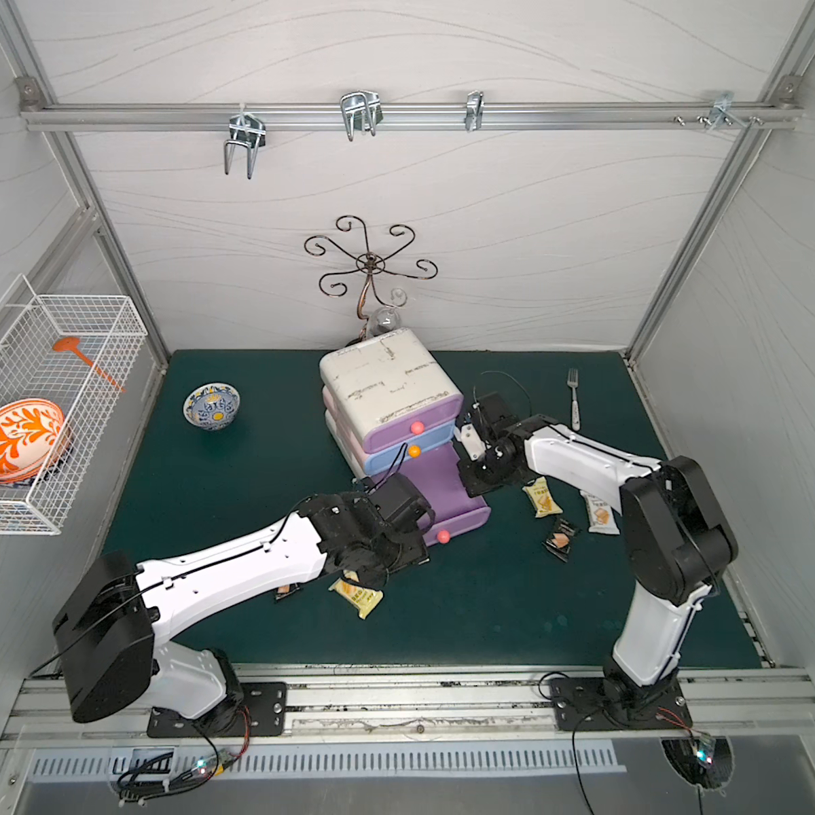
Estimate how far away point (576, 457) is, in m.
0.618
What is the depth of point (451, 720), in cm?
74.2
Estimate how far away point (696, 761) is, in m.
0.730
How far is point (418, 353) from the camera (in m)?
0.931
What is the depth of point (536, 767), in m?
0.711
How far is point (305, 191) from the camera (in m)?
0.953
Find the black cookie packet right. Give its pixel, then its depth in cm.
(559, 542), 90.9 cm
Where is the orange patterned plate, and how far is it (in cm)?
(21, 439), 65.2 cm
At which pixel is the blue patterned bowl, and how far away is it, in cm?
(210, 406), 110.3 cm
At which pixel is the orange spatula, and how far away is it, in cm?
(68, 343), 79.4 cm
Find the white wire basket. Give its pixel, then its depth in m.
(28, 401), 0.640 m
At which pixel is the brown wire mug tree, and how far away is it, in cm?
(374, 268), 94.3 cm
